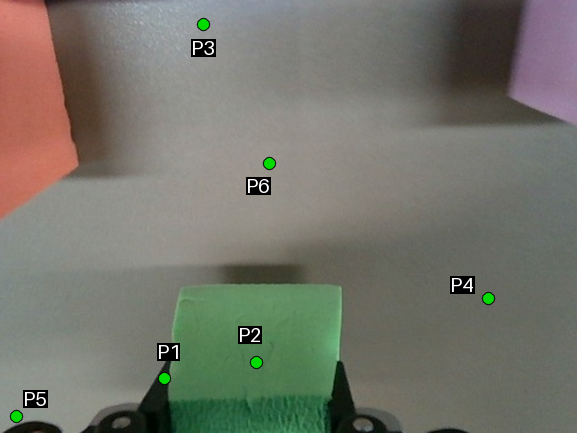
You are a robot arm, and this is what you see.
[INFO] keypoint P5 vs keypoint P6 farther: keypoint P5
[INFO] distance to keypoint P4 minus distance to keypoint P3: 1.7in
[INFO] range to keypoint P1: 5.6in
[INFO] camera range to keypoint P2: 5.6in
